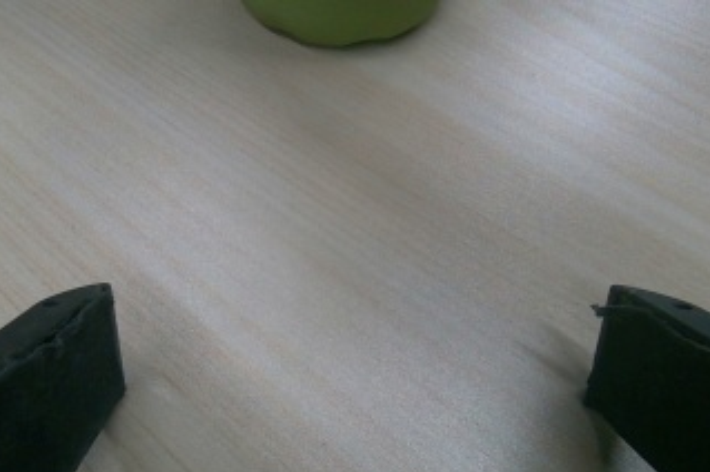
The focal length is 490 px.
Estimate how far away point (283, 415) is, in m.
0.10
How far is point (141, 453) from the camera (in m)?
0.09
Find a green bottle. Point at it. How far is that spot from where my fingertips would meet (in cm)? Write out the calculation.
Where the fingertips would meet: at (346, 295), depth ~ 11.2 cm
Green bottle: at (328, 23), depth ~ 13.0 cm
Forward = object depth - fingertip depth = 13.0 - 11.2 = 1.8 cm
Right of the fingertips ~ -0.4 cm
Down from the fingertips ~ -7.2 cm
Distance = sqrt(forward**2 + right**2 + down**2) = sqrt(1.8**2 + (-0.4)**2 + (-7.2)**2) = 7.4 cm
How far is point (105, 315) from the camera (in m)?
0.08
